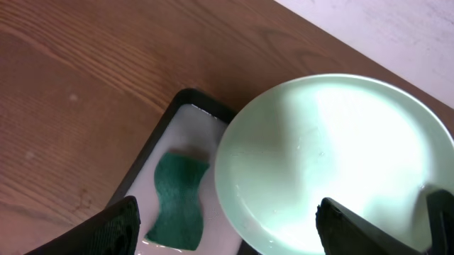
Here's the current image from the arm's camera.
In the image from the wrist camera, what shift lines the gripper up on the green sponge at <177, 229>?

left: 2.4 inches / down: 6.5 inches

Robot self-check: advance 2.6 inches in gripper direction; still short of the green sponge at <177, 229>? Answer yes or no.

yes

